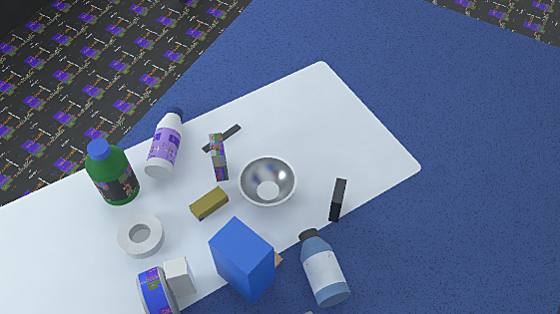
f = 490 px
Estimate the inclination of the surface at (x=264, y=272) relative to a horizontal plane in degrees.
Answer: 90°
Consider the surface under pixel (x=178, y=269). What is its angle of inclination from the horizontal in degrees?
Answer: 1°
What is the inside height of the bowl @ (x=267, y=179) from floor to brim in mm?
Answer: 33 mm
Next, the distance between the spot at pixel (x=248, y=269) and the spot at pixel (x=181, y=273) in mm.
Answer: 96 mm
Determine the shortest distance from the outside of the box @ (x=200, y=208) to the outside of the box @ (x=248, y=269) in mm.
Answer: 79 mm
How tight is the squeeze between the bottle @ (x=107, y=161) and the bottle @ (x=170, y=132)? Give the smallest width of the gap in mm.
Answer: 15 mm
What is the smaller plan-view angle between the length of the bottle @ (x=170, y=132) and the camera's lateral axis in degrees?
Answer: 85°
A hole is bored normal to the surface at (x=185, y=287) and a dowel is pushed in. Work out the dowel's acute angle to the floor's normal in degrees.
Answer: 90°
